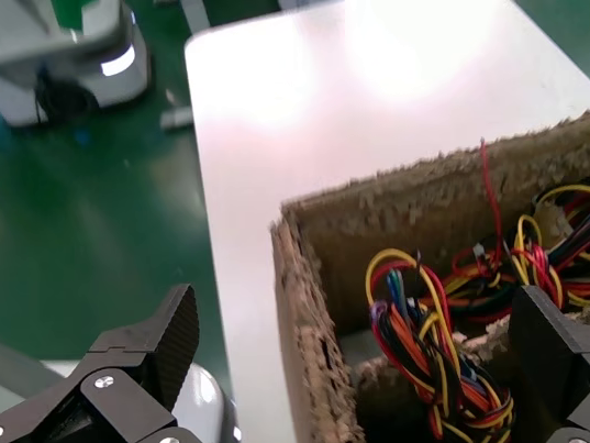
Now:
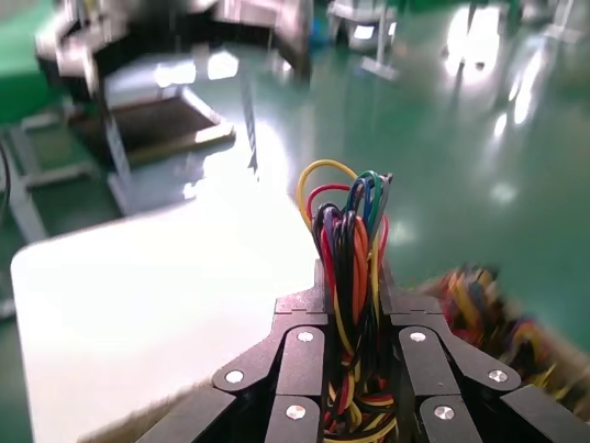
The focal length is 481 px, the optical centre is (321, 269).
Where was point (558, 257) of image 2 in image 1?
out of view
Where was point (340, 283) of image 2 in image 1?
moved
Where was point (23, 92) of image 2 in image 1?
out of view
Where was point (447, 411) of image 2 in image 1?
on the gripper
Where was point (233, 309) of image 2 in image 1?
[430, 115]
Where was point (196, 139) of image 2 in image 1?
out of view
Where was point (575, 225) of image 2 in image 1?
out of view
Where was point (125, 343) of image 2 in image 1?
[303, 142]
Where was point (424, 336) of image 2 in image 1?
on the gripper
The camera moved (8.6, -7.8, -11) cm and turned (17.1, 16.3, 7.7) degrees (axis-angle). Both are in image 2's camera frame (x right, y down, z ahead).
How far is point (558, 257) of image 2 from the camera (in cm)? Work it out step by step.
Match in image 1: out of view, so can't triangulate
Estimated depth ≈ 201.5 cm
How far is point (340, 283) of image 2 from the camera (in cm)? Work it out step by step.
Match in image 1: it moved, so can't triangulate
Estimated depth ≈ 13.5 cm
